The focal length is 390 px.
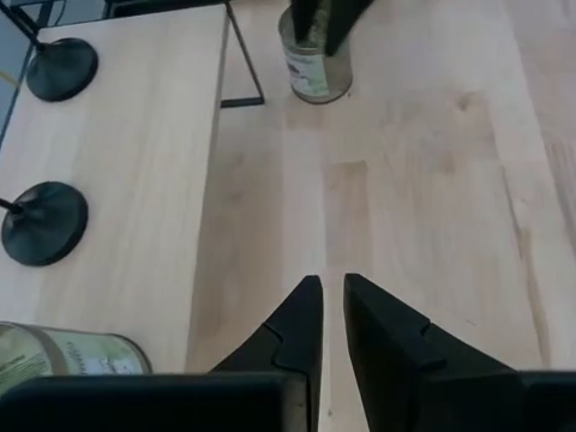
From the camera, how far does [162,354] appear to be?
0.255 metres

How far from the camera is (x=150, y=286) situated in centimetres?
27.4

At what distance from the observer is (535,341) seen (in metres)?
0.341

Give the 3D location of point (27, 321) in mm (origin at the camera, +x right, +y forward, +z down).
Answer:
(-186, 275, 75)

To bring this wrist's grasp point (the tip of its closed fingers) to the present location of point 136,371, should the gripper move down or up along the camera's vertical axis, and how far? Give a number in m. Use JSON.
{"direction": "down", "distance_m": 0.073}

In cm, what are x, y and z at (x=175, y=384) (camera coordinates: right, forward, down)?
(-1.0, 3.5, 1.5)

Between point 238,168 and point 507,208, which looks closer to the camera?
point 507,208

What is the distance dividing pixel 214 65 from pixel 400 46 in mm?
272

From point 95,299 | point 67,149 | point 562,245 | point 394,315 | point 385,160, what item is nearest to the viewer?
point 394,315

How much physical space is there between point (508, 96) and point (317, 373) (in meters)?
0.474

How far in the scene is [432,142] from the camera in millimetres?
436

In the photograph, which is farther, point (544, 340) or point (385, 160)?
point (385, 160)

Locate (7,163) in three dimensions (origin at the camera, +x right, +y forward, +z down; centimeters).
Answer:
(-23.9, 33.2, -4.5)

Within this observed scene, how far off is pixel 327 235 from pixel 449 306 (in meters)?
0.139

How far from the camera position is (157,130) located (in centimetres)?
32.3

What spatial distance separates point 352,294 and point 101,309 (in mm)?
235

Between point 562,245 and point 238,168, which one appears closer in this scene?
point 562,245

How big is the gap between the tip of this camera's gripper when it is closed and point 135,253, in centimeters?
21.5

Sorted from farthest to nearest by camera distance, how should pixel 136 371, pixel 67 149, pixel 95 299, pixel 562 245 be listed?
1. pixel 562 245
2. pixel 67 149
3. pixel 95 299
4. pixel 136 371

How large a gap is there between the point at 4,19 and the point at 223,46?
2377 mm

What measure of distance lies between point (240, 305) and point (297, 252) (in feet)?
0.264

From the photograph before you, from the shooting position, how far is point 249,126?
48.9 centimetres

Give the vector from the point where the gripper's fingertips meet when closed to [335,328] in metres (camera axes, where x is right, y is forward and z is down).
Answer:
(0.035, 0.269, 0.089)

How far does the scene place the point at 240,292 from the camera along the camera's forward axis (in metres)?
0.410

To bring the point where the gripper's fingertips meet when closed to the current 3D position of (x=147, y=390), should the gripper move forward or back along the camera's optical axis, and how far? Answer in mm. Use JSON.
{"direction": "back", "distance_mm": 74}

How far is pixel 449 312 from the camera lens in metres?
0.364

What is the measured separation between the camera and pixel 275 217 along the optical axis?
43.6cm
